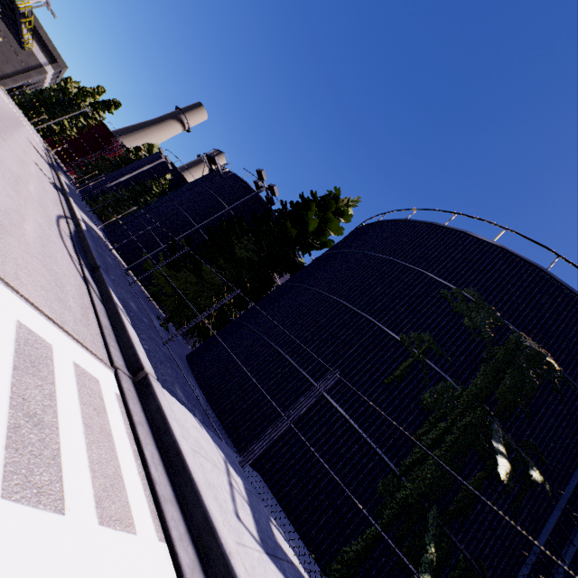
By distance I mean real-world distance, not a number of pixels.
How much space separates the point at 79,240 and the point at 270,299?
7968 mm

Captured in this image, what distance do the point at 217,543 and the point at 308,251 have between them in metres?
19.7

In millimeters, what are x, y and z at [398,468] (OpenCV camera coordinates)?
(2943, 4807, 7750)

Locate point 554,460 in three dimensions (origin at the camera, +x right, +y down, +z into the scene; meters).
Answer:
(7.72, 4.97, 8.39)

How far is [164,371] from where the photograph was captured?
6.99m

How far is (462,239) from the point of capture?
1212cm

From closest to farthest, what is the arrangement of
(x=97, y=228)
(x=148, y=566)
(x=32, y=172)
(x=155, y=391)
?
(x=148, y=566)
(x=155, y=391)
(x=32, y=172)
(x=97, y=228)

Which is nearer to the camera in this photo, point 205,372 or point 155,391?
point 155,391

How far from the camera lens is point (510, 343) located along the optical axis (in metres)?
9.36

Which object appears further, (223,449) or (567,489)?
(567,489)

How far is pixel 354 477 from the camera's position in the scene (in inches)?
300

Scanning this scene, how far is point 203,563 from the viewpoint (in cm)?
256

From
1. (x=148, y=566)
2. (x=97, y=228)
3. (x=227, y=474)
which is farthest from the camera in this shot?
(x=97, y=228)

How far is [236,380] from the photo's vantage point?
10.1 metres

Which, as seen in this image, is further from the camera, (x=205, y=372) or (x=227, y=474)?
(x=205, y=372)

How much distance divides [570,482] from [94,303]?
12.8 metres

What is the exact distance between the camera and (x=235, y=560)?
259 cm

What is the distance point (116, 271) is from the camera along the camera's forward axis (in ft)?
41.5

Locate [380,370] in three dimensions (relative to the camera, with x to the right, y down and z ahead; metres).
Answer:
(2.89, 2.58, 9.12)

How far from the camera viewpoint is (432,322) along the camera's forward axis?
390 inches

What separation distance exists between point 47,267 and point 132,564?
446 cm

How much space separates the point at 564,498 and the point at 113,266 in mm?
17161

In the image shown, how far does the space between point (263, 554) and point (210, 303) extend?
1336cm
